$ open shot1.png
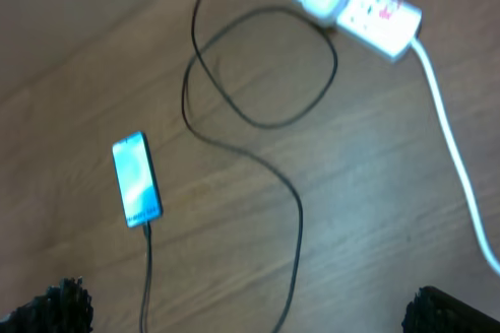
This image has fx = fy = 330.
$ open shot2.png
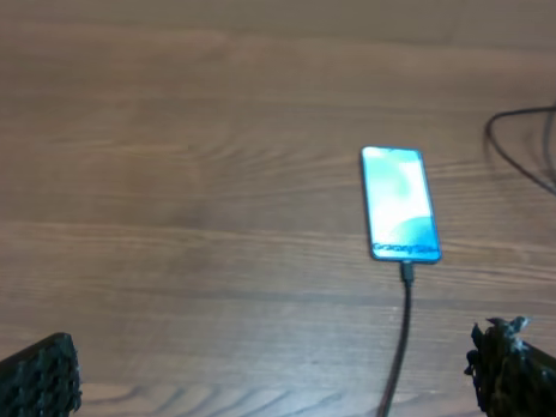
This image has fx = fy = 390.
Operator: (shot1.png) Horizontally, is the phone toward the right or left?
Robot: Left.
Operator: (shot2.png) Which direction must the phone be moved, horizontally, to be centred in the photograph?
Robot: Left.
